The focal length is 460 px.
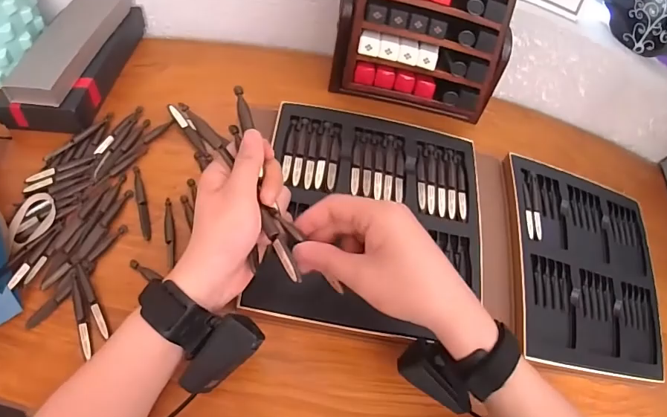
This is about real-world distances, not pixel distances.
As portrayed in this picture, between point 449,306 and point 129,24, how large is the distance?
51.2 cm

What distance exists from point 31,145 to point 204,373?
0.353 meters

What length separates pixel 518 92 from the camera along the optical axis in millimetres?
604

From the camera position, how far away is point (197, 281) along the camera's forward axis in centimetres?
31.4

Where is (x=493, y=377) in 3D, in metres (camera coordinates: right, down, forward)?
(0.114, 0.109, 0.286)

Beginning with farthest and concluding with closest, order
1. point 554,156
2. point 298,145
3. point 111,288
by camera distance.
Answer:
1. point 554,156
2. point 298,145
3. point 111,288

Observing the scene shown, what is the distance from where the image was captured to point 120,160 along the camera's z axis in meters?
0.454

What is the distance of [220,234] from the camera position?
1.042 ft

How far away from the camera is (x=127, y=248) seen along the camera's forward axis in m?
0.407

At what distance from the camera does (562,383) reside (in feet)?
1.273

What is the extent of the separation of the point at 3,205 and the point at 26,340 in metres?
0.165

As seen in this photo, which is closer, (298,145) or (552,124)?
(298,145)

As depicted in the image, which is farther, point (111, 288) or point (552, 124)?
point (552, 124)

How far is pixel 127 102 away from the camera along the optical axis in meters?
0.500

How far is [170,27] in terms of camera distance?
0.586 m

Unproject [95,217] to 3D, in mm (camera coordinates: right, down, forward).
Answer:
(-235, 3, 414)

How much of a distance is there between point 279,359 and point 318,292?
0.067 m

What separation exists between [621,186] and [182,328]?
590 millimetres

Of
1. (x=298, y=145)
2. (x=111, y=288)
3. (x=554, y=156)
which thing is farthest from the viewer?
(x=554, y=156)

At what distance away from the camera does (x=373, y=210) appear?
31.6cm

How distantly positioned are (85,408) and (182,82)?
0.405 m

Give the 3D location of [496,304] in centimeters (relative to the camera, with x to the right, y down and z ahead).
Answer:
(16.3, 8.7, 42.5)
